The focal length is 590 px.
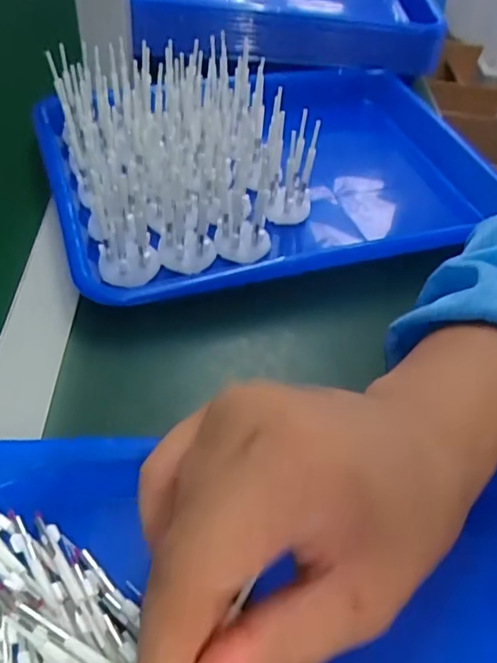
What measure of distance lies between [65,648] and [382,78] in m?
0.540

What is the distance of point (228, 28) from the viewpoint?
1.721 feet

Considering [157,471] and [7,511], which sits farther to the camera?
[7,511]

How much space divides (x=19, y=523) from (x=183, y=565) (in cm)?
14.3

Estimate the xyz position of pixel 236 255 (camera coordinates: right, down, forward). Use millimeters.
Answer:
(-8, -51, 396)

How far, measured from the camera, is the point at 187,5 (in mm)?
515

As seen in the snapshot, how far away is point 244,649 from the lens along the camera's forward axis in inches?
6.12

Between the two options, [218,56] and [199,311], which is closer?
[199,311]

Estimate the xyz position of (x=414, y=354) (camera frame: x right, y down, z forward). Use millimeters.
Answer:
(79, 11, 282)

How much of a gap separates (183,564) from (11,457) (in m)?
0.155

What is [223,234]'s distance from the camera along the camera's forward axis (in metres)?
0.400

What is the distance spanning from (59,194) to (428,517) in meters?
0.329

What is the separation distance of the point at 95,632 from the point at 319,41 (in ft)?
1.719

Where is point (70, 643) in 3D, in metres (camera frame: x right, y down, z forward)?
(-0.069, 0.121, 0.225)

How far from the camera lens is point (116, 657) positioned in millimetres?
225

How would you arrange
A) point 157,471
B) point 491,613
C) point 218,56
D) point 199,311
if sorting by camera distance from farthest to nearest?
point 218,56, point 199,311, point 491,613, point 157,471

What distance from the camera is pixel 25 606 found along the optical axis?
232 millimetres

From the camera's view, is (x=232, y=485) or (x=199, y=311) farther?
(x=199, y=311)

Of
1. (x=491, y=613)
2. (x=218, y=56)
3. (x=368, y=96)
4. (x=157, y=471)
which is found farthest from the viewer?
(x=368, y=96)

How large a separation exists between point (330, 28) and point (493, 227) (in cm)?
32.3

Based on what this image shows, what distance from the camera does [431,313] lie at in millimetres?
288

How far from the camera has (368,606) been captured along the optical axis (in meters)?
0.168

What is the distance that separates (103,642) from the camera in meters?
0.228
